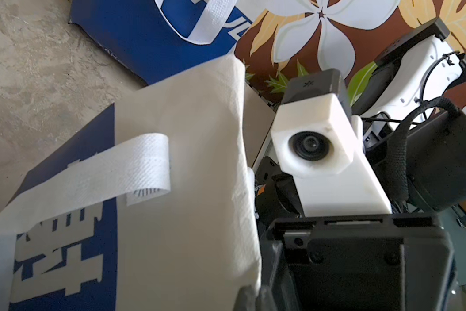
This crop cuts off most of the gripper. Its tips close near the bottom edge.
### the move, not forward, that aims the claw at the white handle strap at x=220, y=8?
[A] 3.9 cm to the left, 6.0 cm up
[B] 3.9 cm to the right, 6.0 cm up
[C] 3.9 cm to the left, 6.0 cm down
[D] 3.9 cm to the right, 6.0 cm down
A

### In this wrist-cam shot, is the bag at x=149, y=8 on the left or the right side of the fingers?
[A] left
[B] right
A

### Homework: in the wrist camera image, how far above or below the gripper axis is the bag at x=149, y=8?
[A] 5.7 cm up
[B] 5.7 cm down
A

